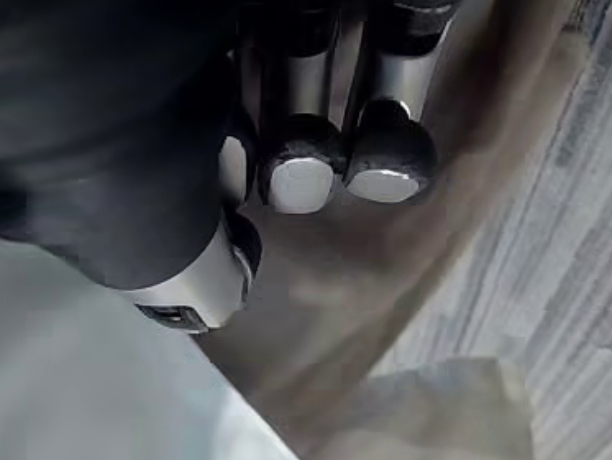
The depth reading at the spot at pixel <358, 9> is one hundred six millimetres.
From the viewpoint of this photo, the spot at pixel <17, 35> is forty-three millimetres away.
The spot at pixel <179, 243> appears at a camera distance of seventy-four millimetres.
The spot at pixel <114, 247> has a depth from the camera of sixty millimetres.
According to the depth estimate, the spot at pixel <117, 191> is fifty-nine millimetres from the camera.
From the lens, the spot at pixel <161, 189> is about sixty-three millimetres away.
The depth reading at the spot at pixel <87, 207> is fifty-eight millimetres.
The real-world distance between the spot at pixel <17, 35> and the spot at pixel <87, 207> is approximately twenty-two millimetres.
